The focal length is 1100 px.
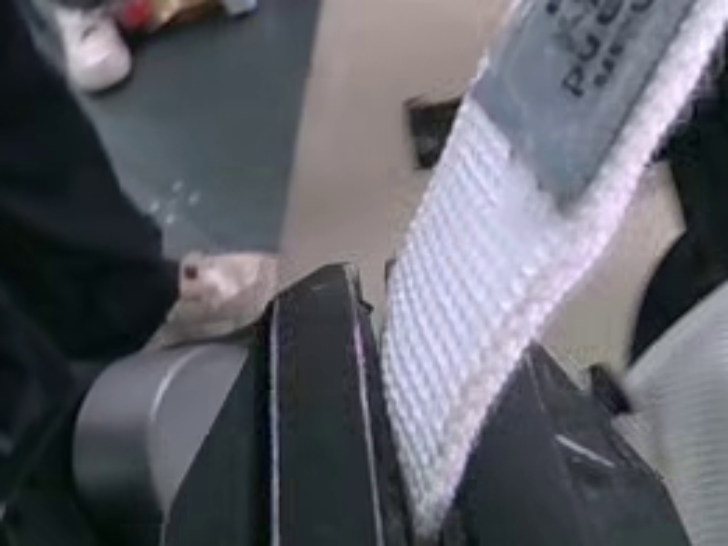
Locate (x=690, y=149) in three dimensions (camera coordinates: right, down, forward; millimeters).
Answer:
(54, -21, 185)

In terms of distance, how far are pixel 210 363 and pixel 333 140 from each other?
13.5 centimetres

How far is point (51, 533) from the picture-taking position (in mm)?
371

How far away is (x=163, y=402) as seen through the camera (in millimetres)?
394

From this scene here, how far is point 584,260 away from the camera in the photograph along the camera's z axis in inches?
2.51

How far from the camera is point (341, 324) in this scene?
0.081 metres

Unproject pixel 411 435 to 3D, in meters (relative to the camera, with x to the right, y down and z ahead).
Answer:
(0.003, 0.010, 0.070)

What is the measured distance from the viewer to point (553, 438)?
70mm

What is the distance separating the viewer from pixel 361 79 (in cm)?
31.3

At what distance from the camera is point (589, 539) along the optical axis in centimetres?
6.5

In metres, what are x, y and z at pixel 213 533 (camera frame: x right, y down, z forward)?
(-0.009, 0.016, 0.067)

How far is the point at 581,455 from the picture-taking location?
0.229 ft

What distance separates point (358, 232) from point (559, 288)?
215 millimetres

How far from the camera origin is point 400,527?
0.219ft
